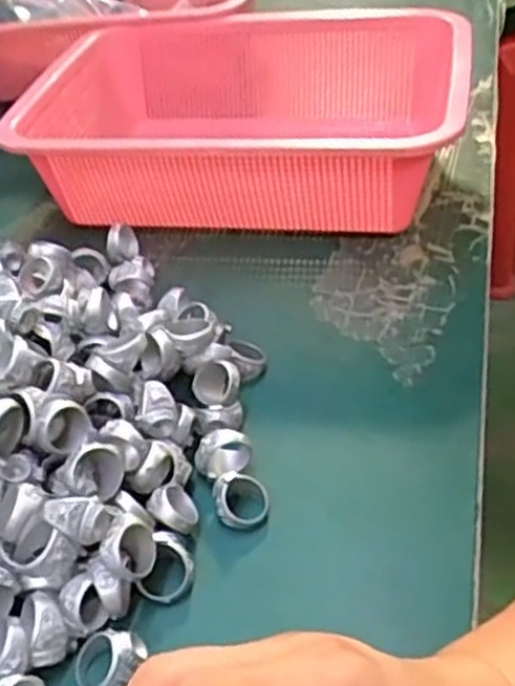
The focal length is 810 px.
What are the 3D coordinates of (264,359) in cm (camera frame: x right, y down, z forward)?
(0.4, 0.9, 45.6)

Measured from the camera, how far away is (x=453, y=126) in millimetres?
475

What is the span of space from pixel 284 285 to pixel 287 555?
20.2 cm

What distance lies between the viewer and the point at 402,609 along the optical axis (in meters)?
0.341

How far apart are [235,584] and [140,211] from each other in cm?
28.9

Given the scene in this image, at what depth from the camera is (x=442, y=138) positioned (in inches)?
18.58

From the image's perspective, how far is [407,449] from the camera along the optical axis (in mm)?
401

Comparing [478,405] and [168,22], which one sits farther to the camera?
[168,22]

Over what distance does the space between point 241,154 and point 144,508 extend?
0.226 m

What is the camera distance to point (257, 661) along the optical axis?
0.714ft

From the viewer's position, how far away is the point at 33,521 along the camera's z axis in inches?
13.36

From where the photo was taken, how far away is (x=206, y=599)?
349 millimetres

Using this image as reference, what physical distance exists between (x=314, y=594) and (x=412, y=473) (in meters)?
0.079

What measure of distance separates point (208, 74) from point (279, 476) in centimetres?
39.6

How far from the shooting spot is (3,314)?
1.307 feet

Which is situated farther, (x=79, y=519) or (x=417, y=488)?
(x=417, y=488)

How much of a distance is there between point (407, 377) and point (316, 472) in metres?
0.082

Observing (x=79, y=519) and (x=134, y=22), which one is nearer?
(x=79, y=519)

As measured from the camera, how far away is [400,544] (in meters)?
0.362

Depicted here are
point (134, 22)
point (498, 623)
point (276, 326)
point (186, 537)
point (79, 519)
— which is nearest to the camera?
point (498, 623)

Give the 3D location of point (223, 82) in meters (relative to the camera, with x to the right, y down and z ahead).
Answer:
(-0.028, -0.212, 0.670)

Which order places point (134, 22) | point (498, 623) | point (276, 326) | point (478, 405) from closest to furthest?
point (498, 623) < point (478, 405) < point (276, 326) < point (134, 22)

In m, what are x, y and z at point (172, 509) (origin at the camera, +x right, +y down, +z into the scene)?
(-0.038, 0.075, 0.361)
